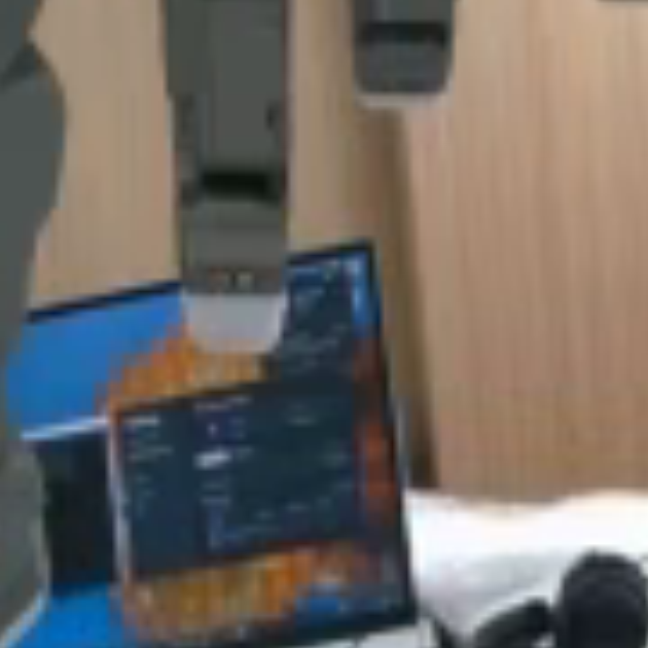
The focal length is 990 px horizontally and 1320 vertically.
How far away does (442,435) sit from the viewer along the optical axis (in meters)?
2.539

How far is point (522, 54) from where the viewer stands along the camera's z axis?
256.8 centimetres

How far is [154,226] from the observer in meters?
2.759

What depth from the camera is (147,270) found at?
276.1cm

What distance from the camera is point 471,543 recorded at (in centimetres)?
114.1

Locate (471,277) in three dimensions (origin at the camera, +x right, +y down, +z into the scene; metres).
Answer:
(0.381, -0.089, 2.544)

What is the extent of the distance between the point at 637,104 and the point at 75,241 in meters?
1.548

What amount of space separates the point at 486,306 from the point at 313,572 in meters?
1.566

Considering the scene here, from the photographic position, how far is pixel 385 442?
1069 millimetres

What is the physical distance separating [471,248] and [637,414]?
577 mm

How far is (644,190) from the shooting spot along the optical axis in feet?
8.657

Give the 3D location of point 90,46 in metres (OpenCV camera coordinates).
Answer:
(-0.638, -0.568, 2.736)

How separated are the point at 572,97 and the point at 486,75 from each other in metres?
0.243

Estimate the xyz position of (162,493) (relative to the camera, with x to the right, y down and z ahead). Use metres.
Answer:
(-0.177, 0.140, 1.081)

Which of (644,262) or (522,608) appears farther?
(644,262)

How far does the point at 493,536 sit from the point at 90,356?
1.599ft

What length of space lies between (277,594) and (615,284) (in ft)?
5.866

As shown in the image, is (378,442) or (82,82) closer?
(378,442)

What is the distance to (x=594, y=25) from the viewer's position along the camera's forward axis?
2612mm

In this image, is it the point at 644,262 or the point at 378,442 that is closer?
the point at 378,442

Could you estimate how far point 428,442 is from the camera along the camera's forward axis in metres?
2.627
